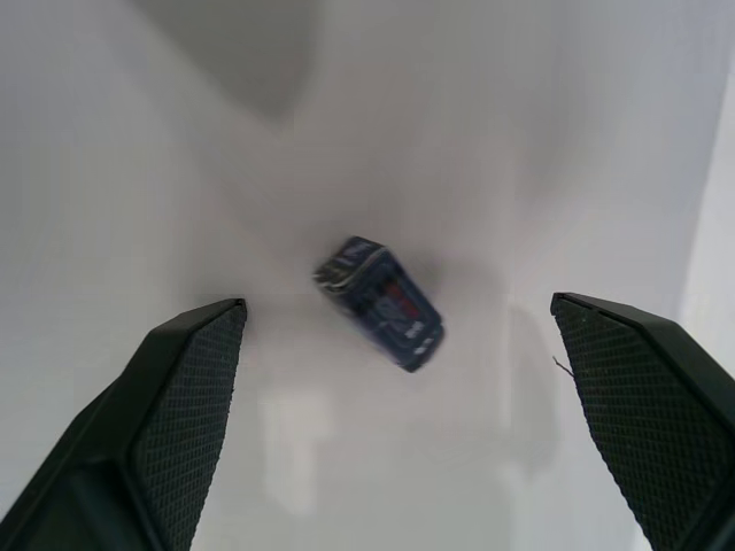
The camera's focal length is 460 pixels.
Q: How far does the point at (379,303) lie from the point of view of this shot? No need to be exact.
A: 4 inches
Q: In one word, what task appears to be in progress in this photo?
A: Grasping
Q: How far does the camera sit from the spot at (383,222)? No need to be exact.
A: 5 inches
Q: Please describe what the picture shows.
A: The picture shows a small, dark blue, box-shaped object with red and pale markings lying on a whitish surface between two black gripper fingers.
Q: Measure the straight-line distance from the point at (379,303) to the spot at (383,222). No need to be exact.
A: 1 inch
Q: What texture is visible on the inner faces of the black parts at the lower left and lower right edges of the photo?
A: The inner faces have a fine, grid-like texture.
Q: Camera distance of the spot at (281,406)? No need to be exact.
A: 5 inches
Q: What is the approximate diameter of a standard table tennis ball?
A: A standard table tennis ball is approximately 40 millimetres in diameter.
